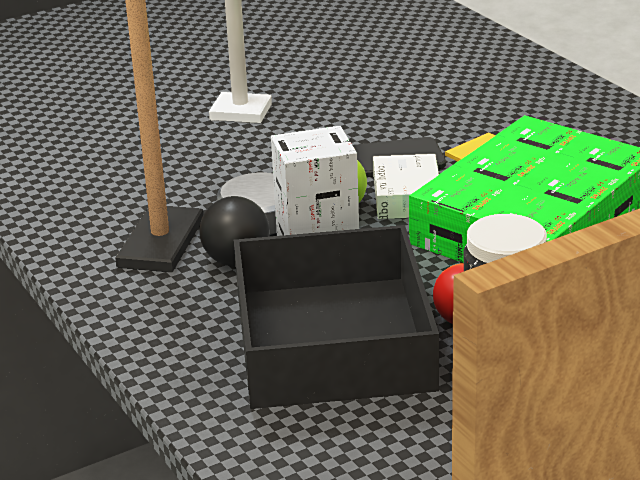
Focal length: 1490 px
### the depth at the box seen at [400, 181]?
approximately 1.56 m

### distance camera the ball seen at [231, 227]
approximately 1.44 m

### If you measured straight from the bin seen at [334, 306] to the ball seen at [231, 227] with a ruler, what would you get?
approximately 0.13 m

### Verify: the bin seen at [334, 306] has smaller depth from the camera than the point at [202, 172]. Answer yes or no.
yes

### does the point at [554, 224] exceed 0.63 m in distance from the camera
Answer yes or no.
yes

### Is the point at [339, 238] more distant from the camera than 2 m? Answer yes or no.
no

